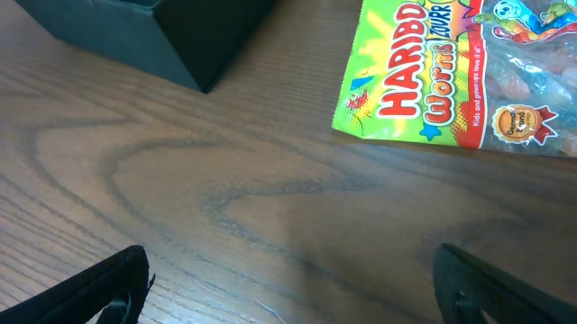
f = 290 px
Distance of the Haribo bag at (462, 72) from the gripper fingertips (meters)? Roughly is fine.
0.17 meters

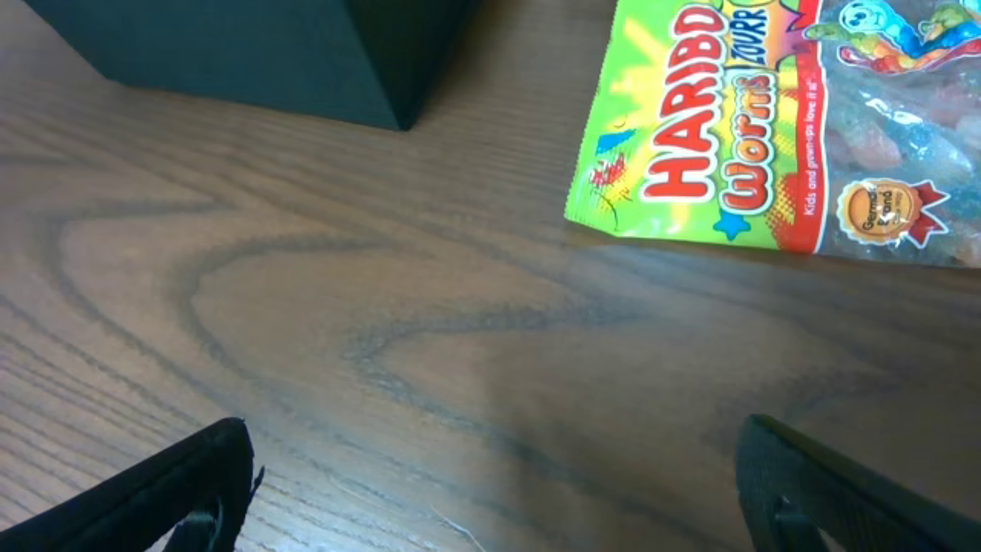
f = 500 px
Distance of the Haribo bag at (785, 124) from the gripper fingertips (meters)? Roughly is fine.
0.17 meters

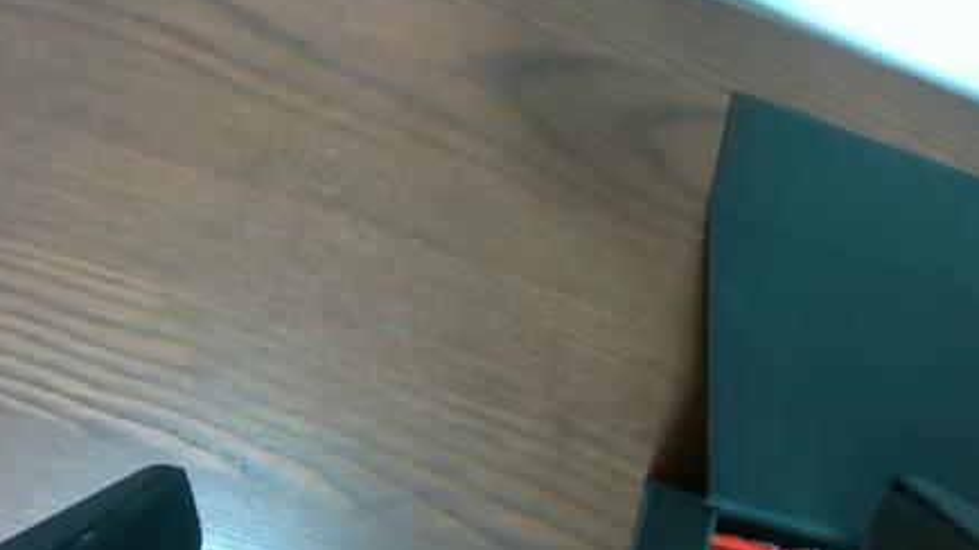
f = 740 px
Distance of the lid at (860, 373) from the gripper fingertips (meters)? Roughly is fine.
0.36 meters

